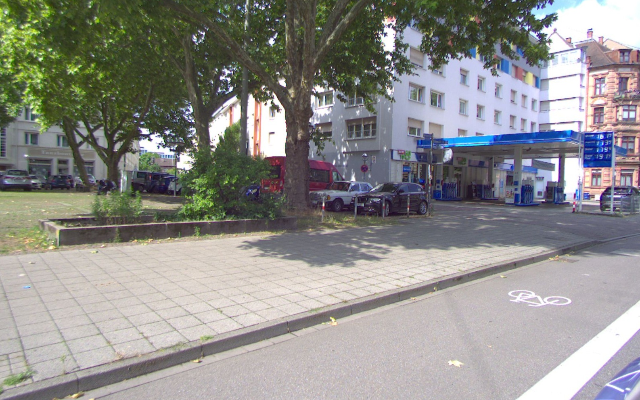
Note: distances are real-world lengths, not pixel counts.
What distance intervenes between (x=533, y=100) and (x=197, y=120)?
148ft

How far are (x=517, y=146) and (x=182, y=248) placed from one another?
29.5 meters

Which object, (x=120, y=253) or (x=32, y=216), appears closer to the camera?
(x=120, y=253)

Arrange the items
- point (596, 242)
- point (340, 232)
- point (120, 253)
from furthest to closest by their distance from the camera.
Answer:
point (596, 242)
point (340, 232)
point (120, 253)

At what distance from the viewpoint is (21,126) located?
48.0m

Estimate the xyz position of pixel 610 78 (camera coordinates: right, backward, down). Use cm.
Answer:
(3404, -4867, -1380)

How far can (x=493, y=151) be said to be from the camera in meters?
39.3

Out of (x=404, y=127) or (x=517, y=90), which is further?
(x=517, y=90)

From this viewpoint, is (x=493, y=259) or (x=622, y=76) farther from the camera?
(x=622, y=76)

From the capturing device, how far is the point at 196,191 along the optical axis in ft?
33.0

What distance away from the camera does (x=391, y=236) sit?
1060 centimetres

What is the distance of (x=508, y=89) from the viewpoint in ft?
149

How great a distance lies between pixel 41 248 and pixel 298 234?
5.35 m

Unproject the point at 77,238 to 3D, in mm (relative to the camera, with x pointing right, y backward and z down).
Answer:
(-4515, -7233, 685)

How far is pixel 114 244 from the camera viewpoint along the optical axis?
24.6ft

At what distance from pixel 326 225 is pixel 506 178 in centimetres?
4029

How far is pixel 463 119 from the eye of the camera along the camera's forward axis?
127ft

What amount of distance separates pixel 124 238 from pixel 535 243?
33.1ft

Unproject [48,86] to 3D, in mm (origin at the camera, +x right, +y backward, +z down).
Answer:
(-14288, -20113, -5748)

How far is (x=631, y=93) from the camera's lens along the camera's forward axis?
48.6m

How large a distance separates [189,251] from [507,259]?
6.23 m

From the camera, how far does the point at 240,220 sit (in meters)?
9.75

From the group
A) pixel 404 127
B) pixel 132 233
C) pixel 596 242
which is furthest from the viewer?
pixel 404 127
